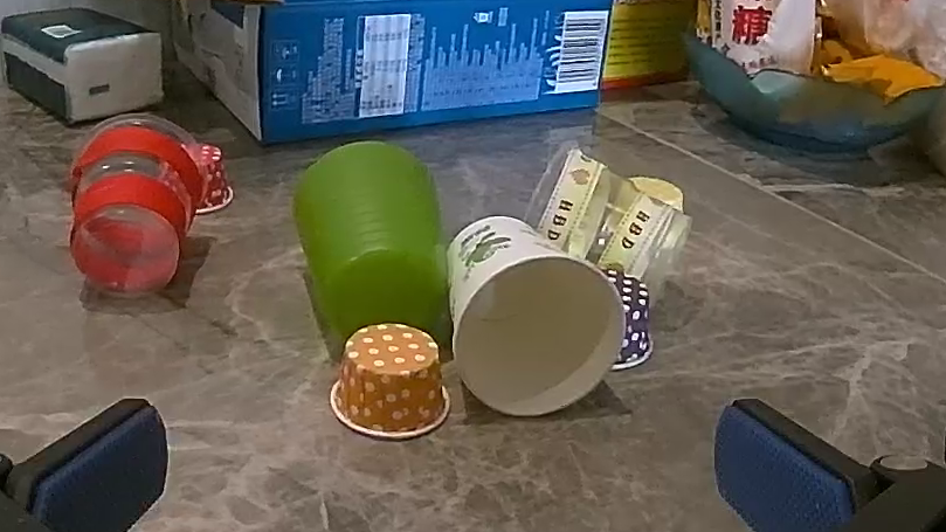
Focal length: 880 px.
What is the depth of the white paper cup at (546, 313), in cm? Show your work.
True span: about 6.8 cm
Edges: (451, 321), (620, 307)
Span in pixels = sqrt((620 - 451)^2 + (321 - 307)^2) = 170 px
Distance = focal length * true span / span in pixels = 880 * 6.8 / 170 = 35.2 cm
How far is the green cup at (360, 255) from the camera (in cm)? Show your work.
True span: about 6.4 cm
Edges: (306, 266), (446, 239)
Span in pixels = sqrt((446 - 306)^2 + (266 - 239)^2) = 143 px
Distance = focal length * true span / span in pixels = 880 * 6.4 / 143 = 39.4 cm
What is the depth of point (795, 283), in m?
0.478
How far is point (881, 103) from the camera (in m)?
0.618
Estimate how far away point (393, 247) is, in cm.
37.3
